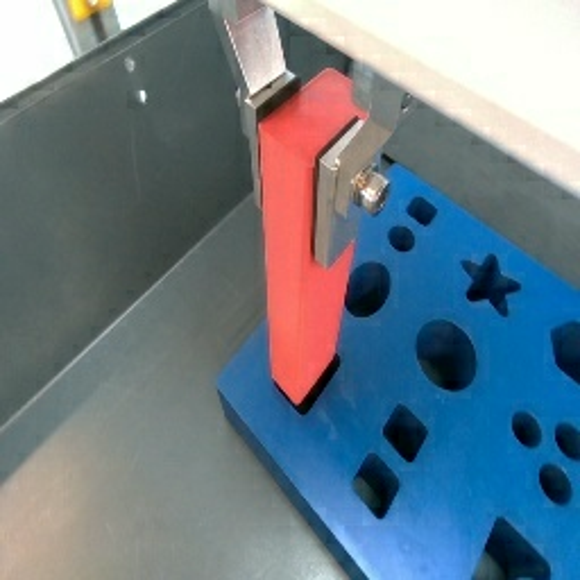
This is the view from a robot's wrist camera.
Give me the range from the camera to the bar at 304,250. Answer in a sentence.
The camera sees the bar at 304,250 at a depth of 13.8 centimeters.
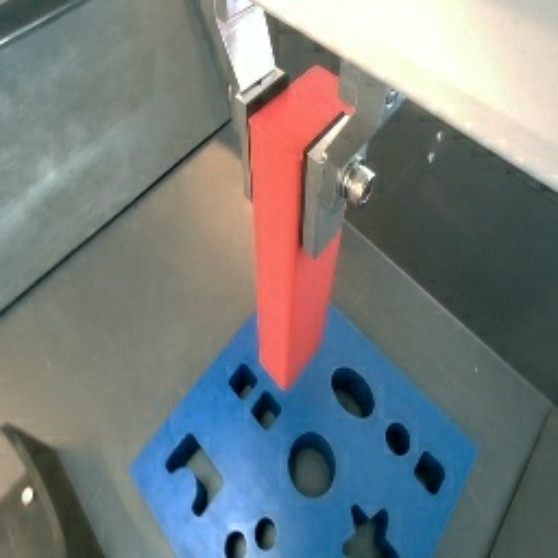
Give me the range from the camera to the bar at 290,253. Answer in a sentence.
The camera sees the bar at 290,253 at a depth of 14.7 centimeters.
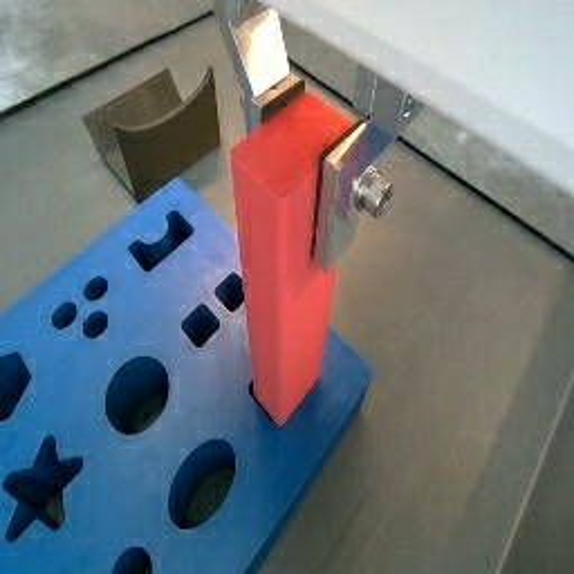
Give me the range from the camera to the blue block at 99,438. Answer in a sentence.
The camera sees the blue block at 99,438 at a depth of 22.2 centimeters.
